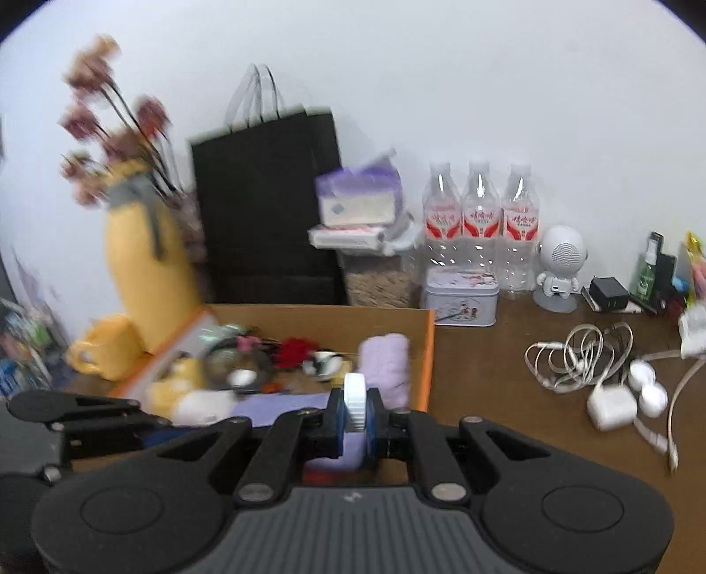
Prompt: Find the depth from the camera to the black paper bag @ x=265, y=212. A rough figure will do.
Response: 0.48 metres

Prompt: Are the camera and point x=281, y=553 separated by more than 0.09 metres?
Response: no

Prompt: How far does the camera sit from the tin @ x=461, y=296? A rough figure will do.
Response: 0.43 metres

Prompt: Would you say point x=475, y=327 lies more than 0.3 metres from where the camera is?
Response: yes

